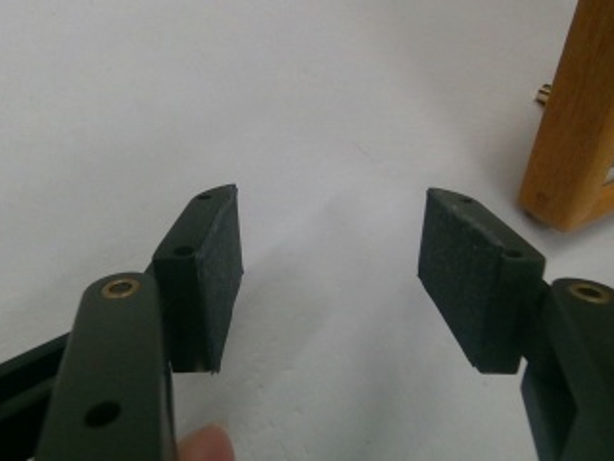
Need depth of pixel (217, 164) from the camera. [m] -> 0.146 metres
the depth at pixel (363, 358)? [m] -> 0.121 metres
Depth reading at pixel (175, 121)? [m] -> 0.152 metres
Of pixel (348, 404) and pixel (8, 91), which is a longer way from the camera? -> pixel (8, 91)
